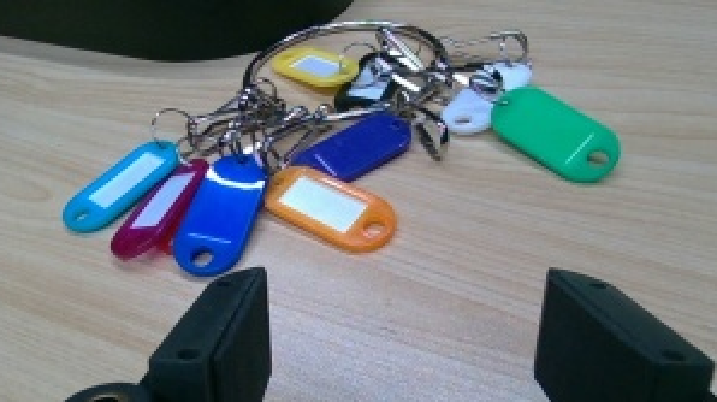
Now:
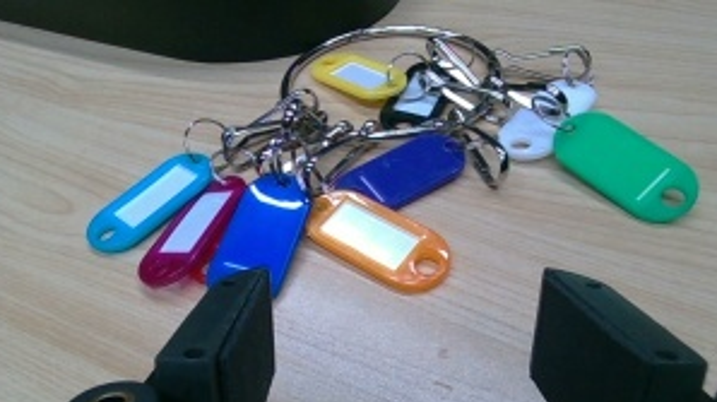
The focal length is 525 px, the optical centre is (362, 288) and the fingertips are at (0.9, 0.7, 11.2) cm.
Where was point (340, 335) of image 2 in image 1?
[293, 292]
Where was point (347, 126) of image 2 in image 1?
[303, 110]
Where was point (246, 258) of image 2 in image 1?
[209, 230]
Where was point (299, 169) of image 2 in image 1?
[257, 149]
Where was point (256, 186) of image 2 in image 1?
[218, 166]
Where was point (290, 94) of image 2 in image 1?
[250, 85]
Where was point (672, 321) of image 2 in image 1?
[596, 266]
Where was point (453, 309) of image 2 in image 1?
[398, 264]
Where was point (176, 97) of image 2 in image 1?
[146, 93]
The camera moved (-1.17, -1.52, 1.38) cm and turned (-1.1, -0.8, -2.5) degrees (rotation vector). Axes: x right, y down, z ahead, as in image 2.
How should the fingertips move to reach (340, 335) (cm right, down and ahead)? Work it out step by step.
Match in image 1: (293, 292)
Lens distortion: small
With the camera's turn undone = (293, 292) rotated by (1.1, 0.8, 2.5) degrees = (301, 279)
Disparity in y = 279 - 335 = -56 px
Pixels from centre = 279 - 288 = -9 px
Depth = (focal length · move down - pixels from centre · move ahead) / disparity = (525 · (-1.52) - (-9) · 1.38) / (-56) = (-798 - (-12.42)) / (-56) = -785.58 / (-56) = 14.0 cm
Right of the camera = (x - centre x) · depth / focal length = (340 - 362) · 14.0 / 525 = -0.6 cm
Down from the camera = (y - centre y) · depth / focal length = (335 - 288) · 14.0 / 525 = 1.3 cm
From the fingertips = (right, down, depth) - fingertips = (-0.6, 1.3, 14.0) - (0.9, 0.7, 11.2) = (-1.5, 0.6, 2.8) cm
Between the fingers? no
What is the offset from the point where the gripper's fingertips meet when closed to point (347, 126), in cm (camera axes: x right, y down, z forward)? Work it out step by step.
Match in image 1: (303, 110)
Lens distortion: small
With the camera's turn undone = (303, 110) rotated by (1.1, 0.8, 2.5) degrees = (318, 97)
Disparity in x = 318 - 347 = -29 px
Pixels from centre = 318 - 362 = -44 px
Depth = (focal length · move right - pixels from centre · move ahead) / disparity = (525 · (-1.17) - (-44) · 1.38) / (-29) = (-614.25 - (-60.72)) / (-29) = -553.53 / (-29) = 19.1 cm
Right of the camera = (x - centre x) · depth / focal length = (347 - 362) · 19.1 / 525 = -0.5 cm
Down from the camera = (y - centre y) · depth / focal length = (126 - 288) · 19.1 / 525 = -5.9 cm
From the fingertips = (right, down, depth) - fingertips = (-0.5, -5.9, 19.1) - (0.9, 0.7, 11.2) = (-1.4, -6.6, 7.9) cm
Between the fingers? no
